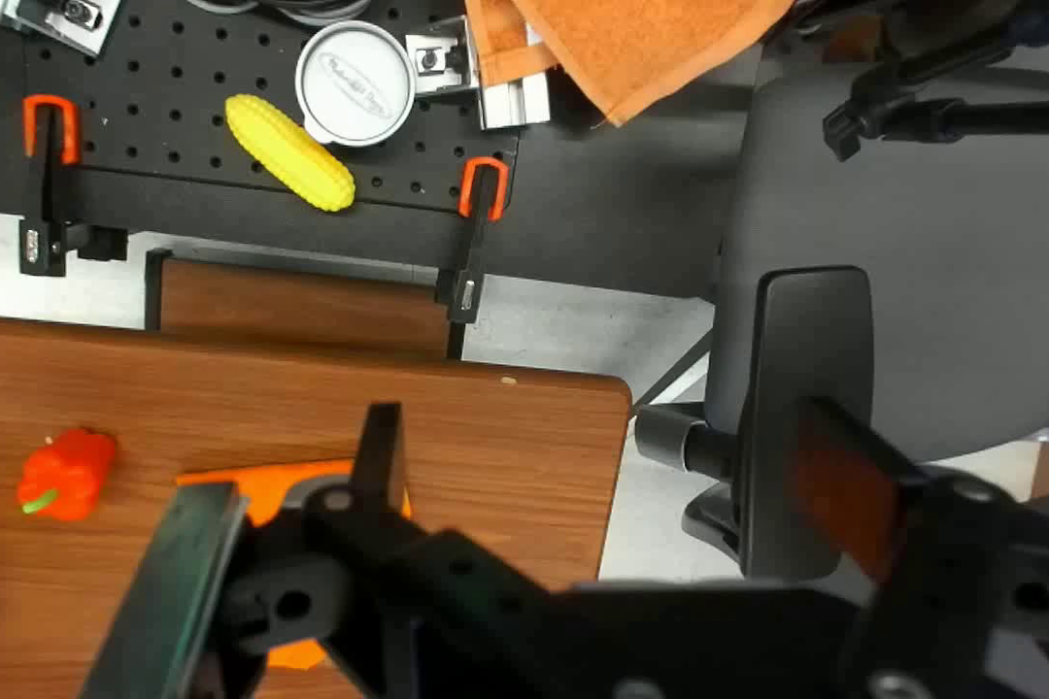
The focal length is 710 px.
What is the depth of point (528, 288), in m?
1.24
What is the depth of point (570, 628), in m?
0.08
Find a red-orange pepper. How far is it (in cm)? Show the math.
Position in the image: (68, 464)
Endpoints: (50, 517), (79, 428)
Span in the image = sqrt((79 - 50)^2 + (517 - 428)^2) = 94 px
Physical span ≈ 5.8 cm
Distance from the camera = focal length * physical span / span in the image = 710 * 5.8 / 94 = 43.8 cm
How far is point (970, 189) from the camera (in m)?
0.69
